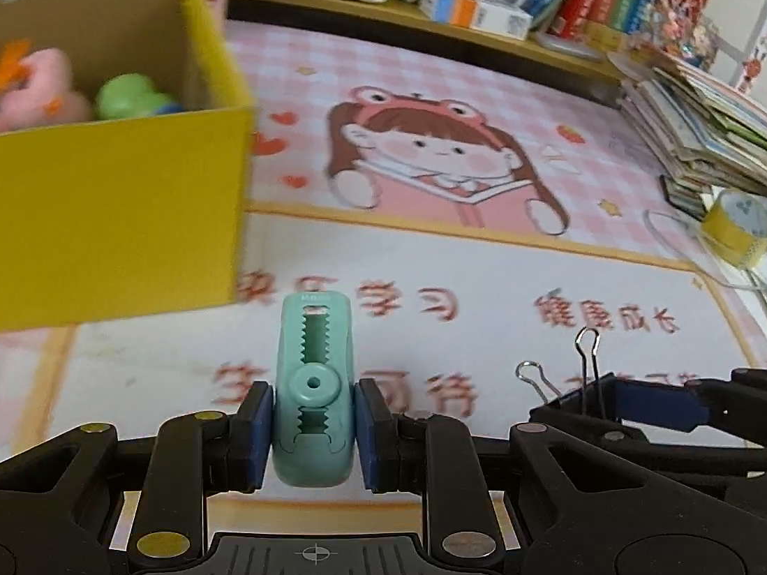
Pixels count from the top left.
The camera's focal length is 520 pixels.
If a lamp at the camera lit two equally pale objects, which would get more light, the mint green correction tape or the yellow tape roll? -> the mint green correction tape
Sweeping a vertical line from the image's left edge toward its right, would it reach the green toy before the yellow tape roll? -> yes
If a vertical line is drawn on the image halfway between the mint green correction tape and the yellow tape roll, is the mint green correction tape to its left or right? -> left
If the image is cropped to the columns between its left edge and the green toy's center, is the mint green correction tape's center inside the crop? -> no
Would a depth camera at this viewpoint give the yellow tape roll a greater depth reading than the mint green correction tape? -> yes
